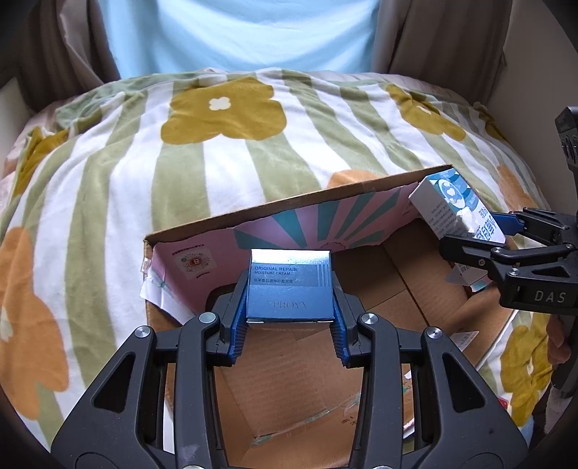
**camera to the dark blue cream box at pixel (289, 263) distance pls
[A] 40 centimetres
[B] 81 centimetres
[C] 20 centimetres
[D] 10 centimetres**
D

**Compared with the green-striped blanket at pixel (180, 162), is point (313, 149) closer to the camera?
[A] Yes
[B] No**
B

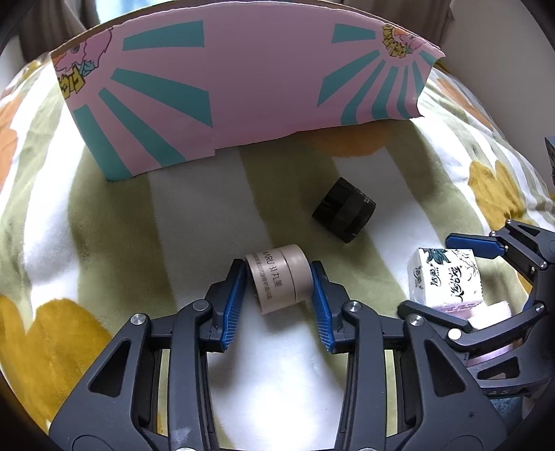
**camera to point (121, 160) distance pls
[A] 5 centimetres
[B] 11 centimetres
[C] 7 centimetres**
B

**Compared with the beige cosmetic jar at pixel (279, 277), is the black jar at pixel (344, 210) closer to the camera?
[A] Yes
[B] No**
B

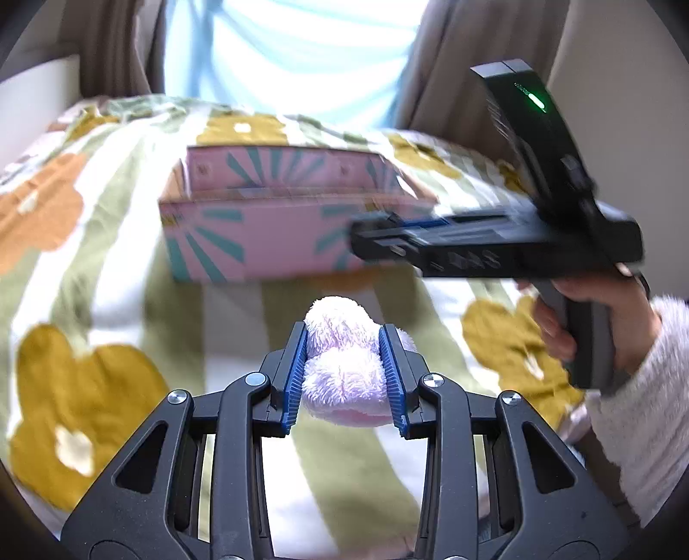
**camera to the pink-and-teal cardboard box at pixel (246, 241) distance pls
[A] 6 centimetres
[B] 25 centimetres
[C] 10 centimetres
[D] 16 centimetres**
B

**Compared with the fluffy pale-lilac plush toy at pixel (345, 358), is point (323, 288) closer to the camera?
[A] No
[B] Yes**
A

